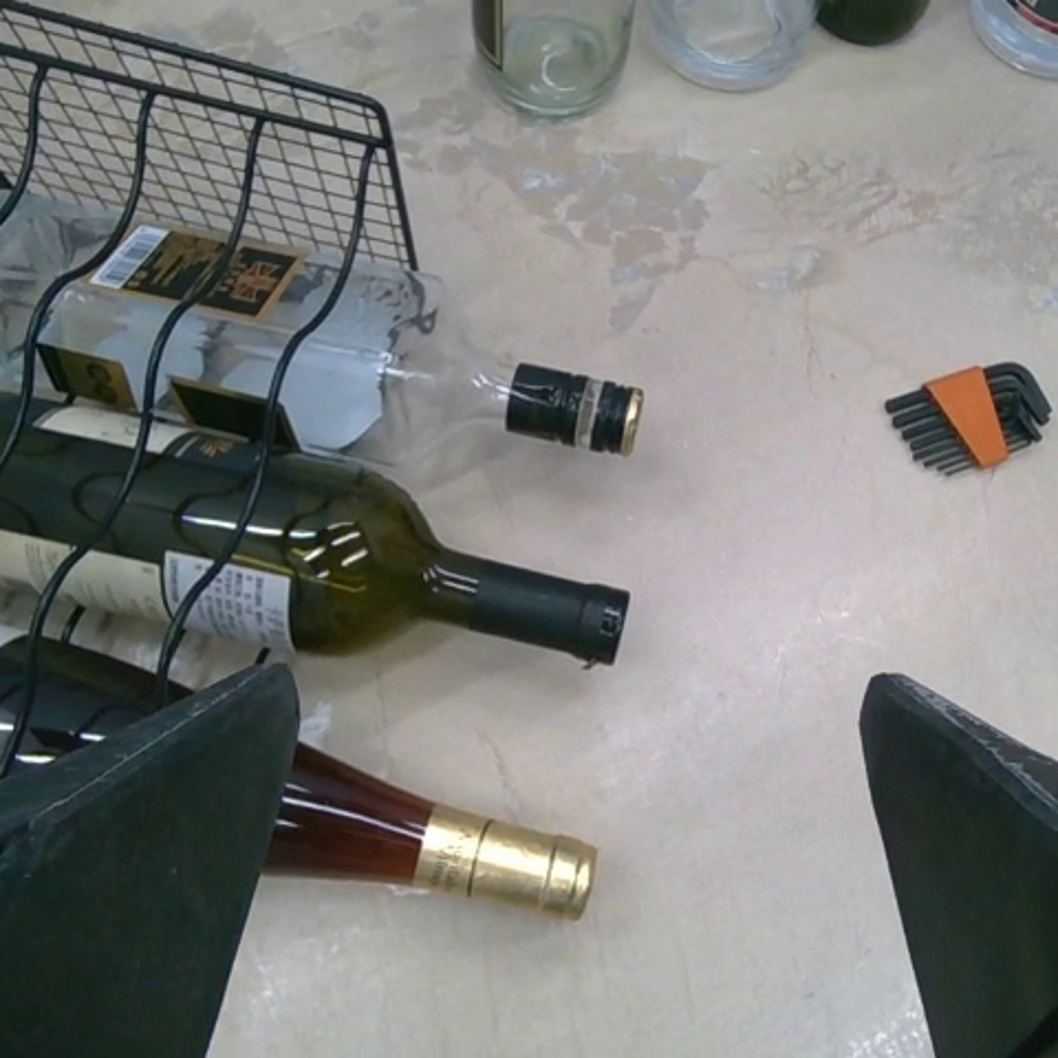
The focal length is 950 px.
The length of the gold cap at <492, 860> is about 61 mm.
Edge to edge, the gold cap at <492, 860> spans 26 mm.
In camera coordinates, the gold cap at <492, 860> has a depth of 337 mm.
